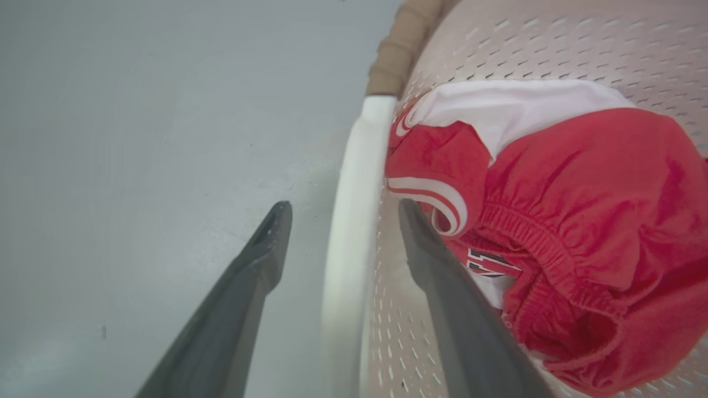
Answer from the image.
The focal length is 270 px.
Operator: How far into the scene is the floor at (138, 137), counting from the camera, in metres? A rough figure will do.
Robot: 0.23
Operator: how much further back is the point at (515, 244) compared to the red garment at (581, 210)
[metres] A rough figure will do.
Robot: 0.03
Operator: distance from camera to the point at (161, 385), in metres? A rough figure will do.
Robot: 0.05
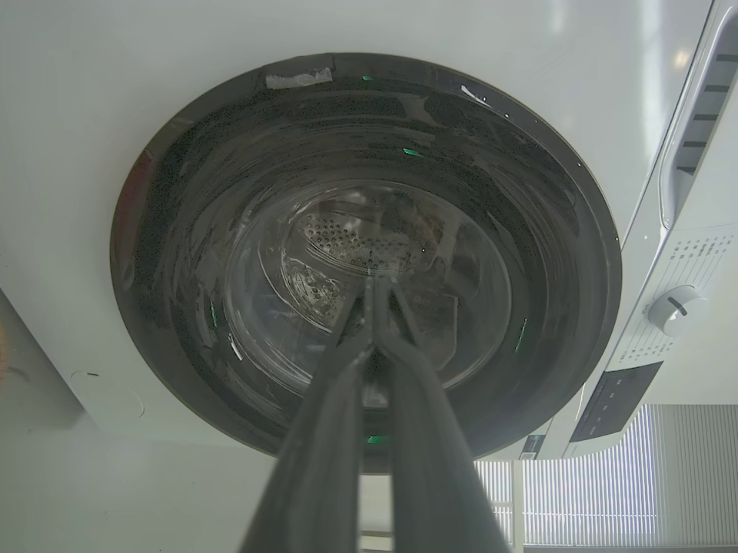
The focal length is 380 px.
Operator: How far into the scene is the control panel at (693, 261), counting from the camera, in metres? A rough figure will do.
Robot: 0.36
Operator: distance from camera to the point at (737, 21), in metres? A rough figure will do.
Robot: 0.24
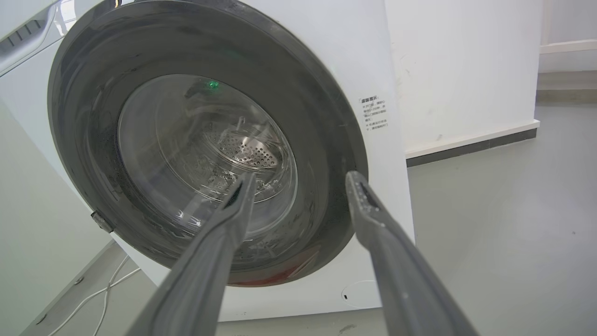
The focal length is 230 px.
Operator: How far into the scene is the door at (301, 177), counting from the camera, in metres? A rough figure will do.
Robot: 0.34
Operator: distance from camera to the point at (514, 42), in metres? A rough figure will do.
Robot: 0.68
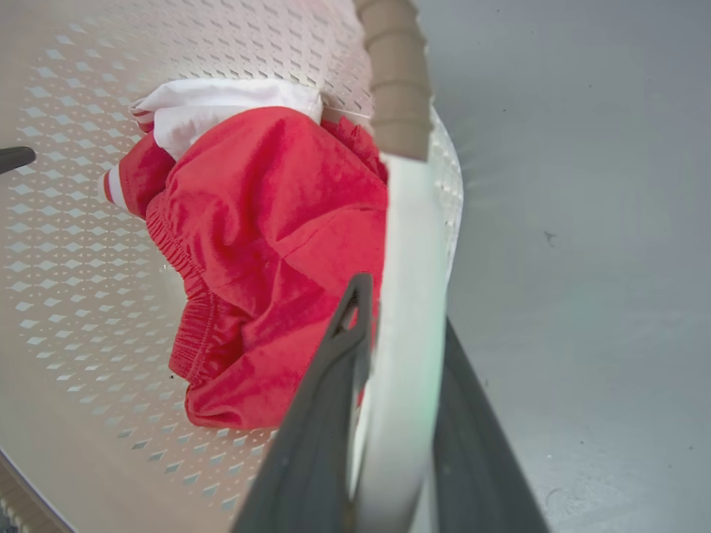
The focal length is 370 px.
Operator: How far into the scene is the point at (505, 336), counting from the camera, in metres? A rough figure will do.
Robot: 0.21
Operator: distance from camera to the point at (204, 86), in metres? A rough figure will do.
Robot: 0.25
